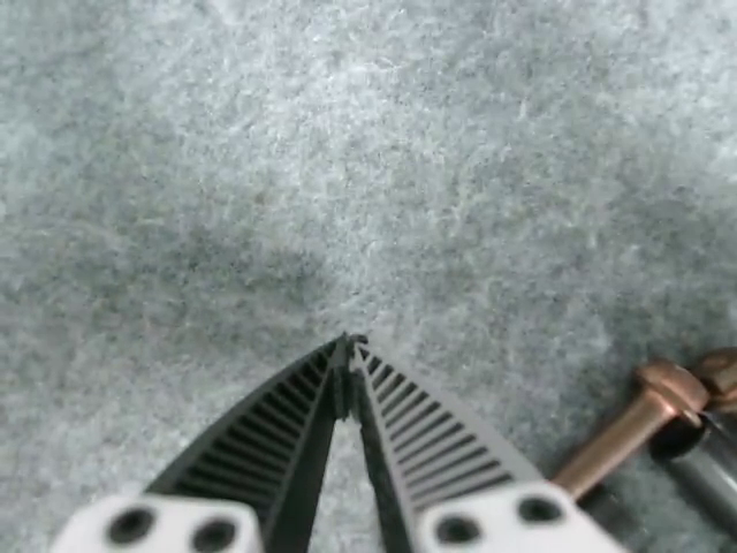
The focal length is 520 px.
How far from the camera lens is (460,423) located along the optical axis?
0.312ft

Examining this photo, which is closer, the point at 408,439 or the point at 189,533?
the point at 189,533

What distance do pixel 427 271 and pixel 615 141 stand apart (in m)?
0.068

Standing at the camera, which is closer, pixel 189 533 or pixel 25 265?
pixel 189 533

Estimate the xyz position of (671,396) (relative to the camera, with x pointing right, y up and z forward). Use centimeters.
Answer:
(7.8, -3.0, 13.4)

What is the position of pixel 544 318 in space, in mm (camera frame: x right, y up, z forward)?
(51, -12, 152)

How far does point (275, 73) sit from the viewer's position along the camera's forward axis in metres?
0.161

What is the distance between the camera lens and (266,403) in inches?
4.10

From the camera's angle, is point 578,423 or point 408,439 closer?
point 408,439

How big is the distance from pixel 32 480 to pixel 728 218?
8.58 inches

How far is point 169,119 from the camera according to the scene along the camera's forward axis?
0.526ft

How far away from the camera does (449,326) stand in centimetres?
15.2

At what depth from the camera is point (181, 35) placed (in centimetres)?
16.3

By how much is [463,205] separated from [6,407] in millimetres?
149

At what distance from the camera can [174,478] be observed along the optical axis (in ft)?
0.272

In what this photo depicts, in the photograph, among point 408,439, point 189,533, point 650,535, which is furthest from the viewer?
point 650,535

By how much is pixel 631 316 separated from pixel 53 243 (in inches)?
6.81

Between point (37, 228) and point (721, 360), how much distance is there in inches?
7.85

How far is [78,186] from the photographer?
15.9 centimetres

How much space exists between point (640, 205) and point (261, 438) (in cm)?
12.6

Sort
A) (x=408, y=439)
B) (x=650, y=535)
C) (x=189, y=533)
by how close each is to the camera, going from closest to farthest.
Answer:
(x=189, y=533), (x=408, y=439), (x=650, y=535)

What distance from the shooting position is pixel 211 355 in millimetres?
154

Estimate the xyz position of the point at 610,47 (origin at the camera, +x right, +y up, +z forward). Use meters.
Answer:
(0.074, 0.070, 0.159)
